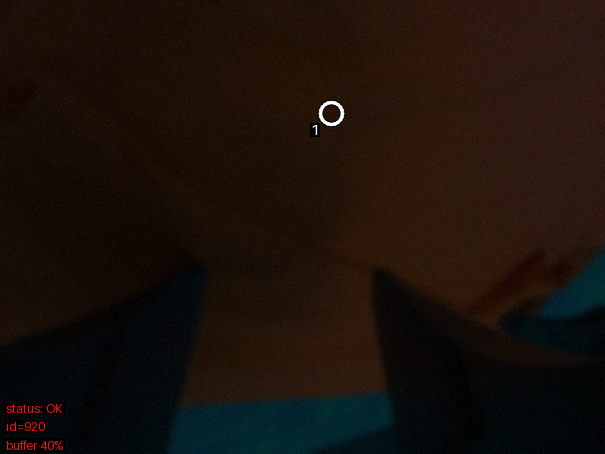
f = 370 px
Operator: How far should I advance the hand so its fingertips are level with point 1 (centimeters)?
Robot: Roughly 4.3 cm.
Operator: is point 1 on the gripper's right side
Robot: Yes.
